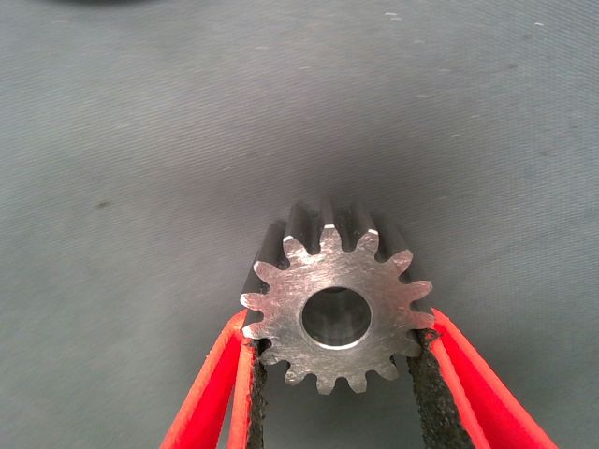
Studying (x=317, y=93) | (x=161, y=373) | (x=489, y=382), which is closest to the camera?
(x=489, y=382)

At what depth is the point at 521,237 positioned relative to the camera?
0.100 m

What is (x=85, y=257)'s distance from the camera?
0.353 feet

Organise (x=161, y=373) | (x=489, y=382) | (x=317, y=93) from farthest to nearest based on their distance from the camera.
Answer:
1. (x=161, y=373)
2. (x=317, y=93)
3. (x=489, y=382)

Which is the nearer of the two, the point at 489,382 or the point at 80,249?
the point at 489,382

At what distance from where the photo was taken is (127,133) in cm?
9.5

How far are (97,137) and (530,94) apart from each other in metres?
0.112

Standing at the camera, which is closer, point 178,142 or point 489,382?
point 489,382

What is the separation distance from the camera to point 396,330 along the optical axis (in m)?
0.077

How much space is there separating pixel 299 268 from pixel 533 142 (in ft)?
0.227

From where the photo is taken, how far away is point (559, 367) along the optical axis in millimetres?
110

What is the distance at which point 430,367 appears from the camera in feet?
0.244

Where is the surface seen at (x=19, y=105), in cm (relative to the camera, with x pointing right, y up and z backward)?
(-7.5, 3.3, -9.4)

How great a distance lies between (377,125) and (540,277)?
0.212ft

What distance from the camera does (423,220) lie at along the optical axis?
0.099 m

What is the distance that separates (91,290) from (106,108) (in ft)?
0.181

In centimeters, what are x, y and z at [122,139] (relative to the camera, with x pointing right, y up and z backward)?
(-4.8, 2.5, -9.6)

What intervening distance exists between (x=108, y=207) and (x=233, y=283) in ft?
0.137

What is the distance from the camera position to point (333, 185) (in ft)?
0.319

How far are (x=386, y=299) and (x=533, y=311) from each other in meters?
0.061

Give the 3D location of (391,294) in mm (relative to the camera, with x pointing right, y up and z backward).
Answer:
(18, -13, -74)

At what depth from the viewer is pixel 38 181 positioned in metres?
0.101

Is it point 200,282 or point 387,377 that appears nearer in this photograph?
point 387,377
